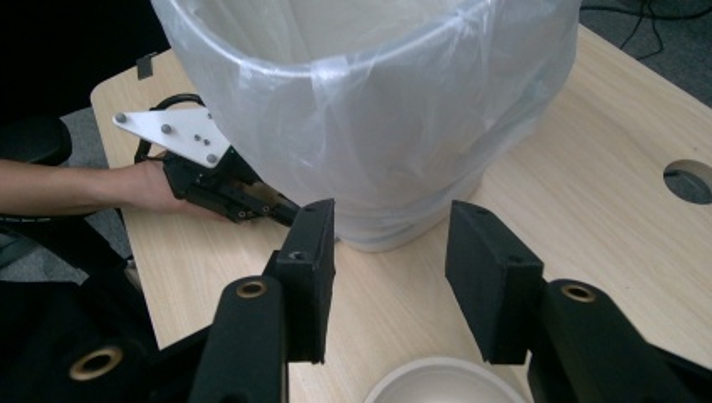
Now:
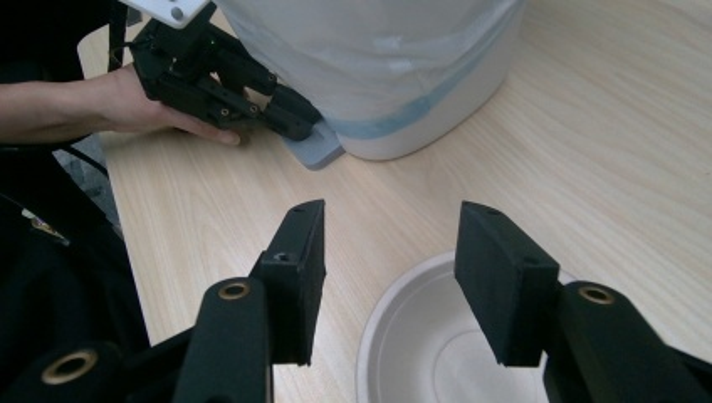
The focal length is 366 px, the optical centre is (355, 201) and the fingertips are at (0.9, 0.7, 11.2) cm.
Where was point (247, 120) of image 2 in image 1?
[261, 217]
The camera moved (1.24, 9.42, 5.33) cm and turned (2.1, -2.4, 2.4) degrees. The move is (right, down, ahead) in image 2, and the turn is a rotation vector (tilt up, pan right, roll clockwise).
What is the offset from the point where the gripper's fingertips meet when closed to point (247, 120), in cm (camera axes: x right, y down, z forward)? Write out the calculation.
In image 1: (261, 217)
Lens distortion: small
Corrected for the turn = (261, 217) rotated by (-2.1, 2.4, -2.4) degrees = (278, 234)
Disparity in y = 234 - 120 = 114 px
Pixels from centre = 234 - 201 = 33 px
Depth = (focal length · move down - pixels from centre · move ahead) / disparity = (366 · 9.42 - 33 · 5.33) / 114 = (3447.72 - 175.89) / 114 = 3271.83 / 114 = 28.7 cm
Right of the camera = (x - centre x) · depth / focal length = (247 - 355) · 28.7 / 366 = -8.5 cm
Down from the camera = (y - centre y) · depth / focal length = (120 - 201) · 28.7 / 366 = -6.4 cm
Offset = (right, down, depth) - fingertips = (-8.5, -6.4, 28.7) - (0.9, 0.7, 11.2) = (-9.4, -7.1, 17.5) cm
If I closed now, would that point be between the fingertips? no
